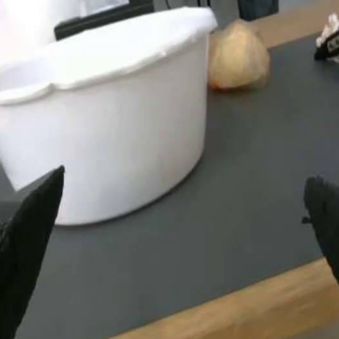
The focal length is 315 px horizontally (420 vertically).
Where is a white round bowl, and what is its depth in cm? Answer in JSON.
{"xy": [108, 121], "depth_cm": 20.5}
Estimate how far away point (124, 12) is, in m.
0.616
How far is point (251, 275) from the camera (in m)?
0.179
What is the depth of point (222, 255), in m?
0.194
